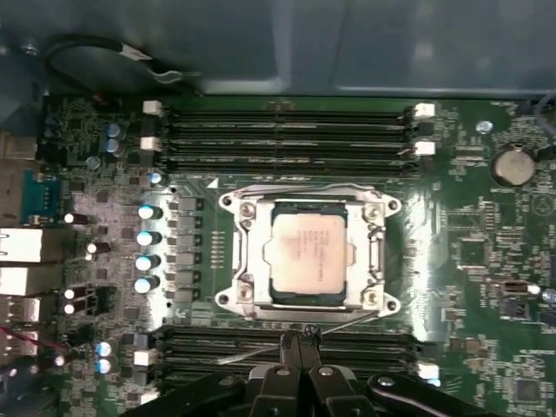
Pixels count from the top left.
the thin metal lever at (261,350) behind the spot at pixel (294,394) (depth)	10.0 centimeters
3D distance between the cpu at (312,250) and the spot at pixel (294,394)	10.3 centimeters
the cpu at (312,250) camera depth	18.9 centimeters
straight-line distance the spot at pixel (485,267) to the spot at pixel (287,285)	11.2 centimeters
